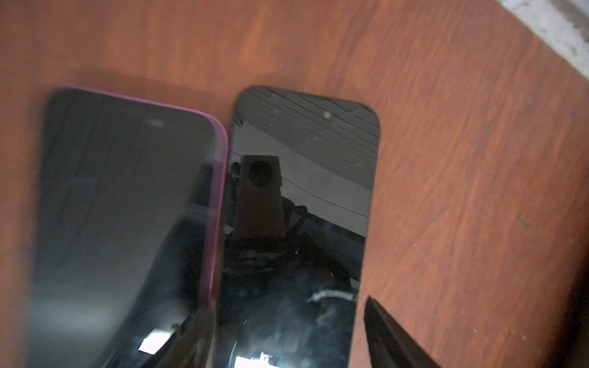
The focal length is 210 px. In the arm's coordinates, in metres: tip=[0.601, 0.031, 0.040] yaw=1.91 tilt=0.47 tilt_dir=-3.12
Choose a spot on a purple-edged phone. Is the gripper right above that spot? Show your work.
Purple-edged phone: pixel (128, 207)
Spot straight below the gripper: (284, 285)
Offset right in the picture ≈ -0.075 m
Offset up in the picture ≈ 0.042 m
Picture right, in the arm's axes = (cos(yaw), sin(yaw)) = (cos(1.91), sin(1.91)) = (-0.333, 0.943)
Picture up, in the arm's axes = (-sin(yaw), cos(yaw)) = (-0.943, -0.333)
Move = offset right · picture right + offset up · picture up = -0.075 · (-0.333, 0.943) + 0.042 · (-0.943, -0.333) = (-0.015, -0.085) m
New position = tip + move = (0.601, 0.031) + (-0.015, -0.085) = (0.586, -0.054) m
Distance to move = √((-0.015)² + (-0.085)²) = 0.086 m
Lined up (within 0.02 m)? 0.086 ≥ 0.02, so no
